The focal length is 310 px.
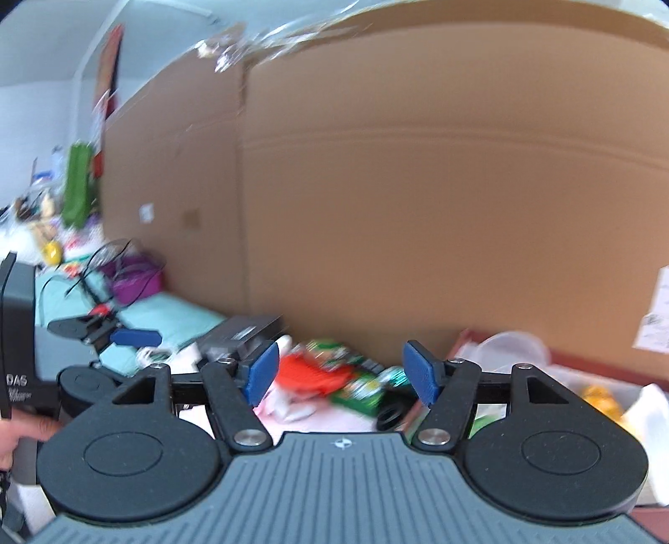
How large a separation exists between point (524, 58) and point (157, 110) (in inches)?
28.72

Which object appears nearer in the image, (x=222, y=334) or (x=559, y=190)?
(x=559, y=190)

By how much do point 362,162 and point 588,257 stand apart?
0.899ft

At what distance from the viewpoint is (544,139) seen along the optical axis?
234mm

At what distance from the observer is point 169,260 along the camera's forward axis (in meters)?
0.66

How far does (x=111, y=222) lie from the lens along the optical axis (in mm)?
857

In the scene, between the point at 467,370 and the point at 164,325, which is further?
the point at 164,325

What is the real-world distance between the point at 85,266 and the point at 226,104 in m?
0.81

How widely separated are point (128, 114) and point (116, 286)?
507 mm

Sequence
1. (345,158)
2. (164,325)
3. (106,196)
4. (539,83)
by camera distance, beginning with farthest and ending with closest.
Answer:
(106,196)
(164,325)
(345,158)
(539,83)

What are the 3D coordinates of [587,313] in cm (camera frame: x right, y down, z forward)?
(25.8, 3.7, 25.3)

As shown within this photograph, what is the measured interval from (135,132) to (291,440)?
0.91 meters

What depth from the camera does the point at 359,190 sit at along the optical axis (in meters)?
0.36

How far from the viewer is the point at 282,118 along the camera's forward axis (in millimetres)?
390

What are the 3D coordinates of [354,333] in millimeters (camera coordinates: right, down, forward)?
(15, 77, 425)

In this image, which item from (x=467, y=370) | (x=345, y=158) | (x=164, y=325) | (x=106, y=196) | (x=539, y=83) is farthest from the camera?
(x=106, y=196)

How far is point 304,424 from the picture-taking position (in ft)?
1.12

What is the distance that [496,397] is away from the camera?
8.0 cm

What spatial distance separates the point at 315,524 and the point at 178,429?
0.04m

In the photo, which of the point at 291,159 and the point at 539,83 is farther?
the point at 291,159

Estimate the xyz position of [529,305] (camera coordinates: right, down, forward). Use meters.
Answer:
(0.199, 0.029, 0.289)

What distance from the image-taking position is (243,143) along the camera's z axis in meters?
0.44

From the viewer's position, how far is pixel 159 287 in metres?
0.71
